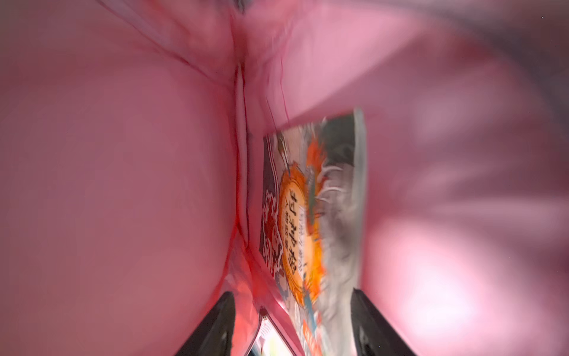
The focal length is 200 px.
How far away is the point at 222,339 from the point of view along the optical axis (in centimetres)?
7.8

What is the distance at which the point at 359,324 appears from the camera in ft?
0.265

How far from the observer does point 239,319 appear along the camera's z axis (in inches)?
9.91

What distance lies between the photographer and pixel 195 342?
2.55 inches

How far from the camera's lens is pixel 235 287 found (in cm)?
26.6

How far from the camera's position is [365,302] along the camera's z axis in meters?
0.081

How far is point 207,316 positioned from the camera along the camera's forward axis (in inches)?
3.01

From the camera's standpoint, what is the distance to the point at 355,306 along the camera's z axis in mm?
85

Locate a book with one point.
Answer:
[310,200]
